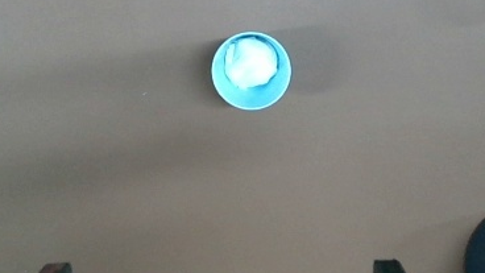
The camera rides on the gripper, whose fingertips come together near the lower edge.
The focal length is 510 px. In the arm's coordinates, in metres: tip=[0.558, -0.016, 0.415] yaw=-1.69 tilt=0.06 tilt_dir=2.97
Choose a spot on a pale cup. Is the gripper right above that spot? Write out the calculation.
Pale cup: pixel (252, 71)
Going straight down, the gripper lands at: (246, 72)
Offset right in the image ≈ 0.006 m
Offset up in the image ≈ 0.000 m
Image right, in the arm's axes = (cos(yaw), sin(yaw)) = (cos(-1.69), sin(-1.69)) = (-0.119, -0.993)
Image up, in the arm's axes = (-sin(yaw), cos(yaw)) = (0.993, -0.119)
Move = offset right × image right + offset up × image up = 0.006 × (-0.119, -0.993) + 0.000 × (0.993, -0.119) = (-0.001, -0.006) m
Goal = tip + move = (0.558, -0.016) + (-0.001, -0.006) = (0.557, -0.022) m
Length of the move = √((-0.001)² + (-0.006)²) = 0.006 m
Lined up (within 0.02 m)? 0.006 < 0.02, so yes
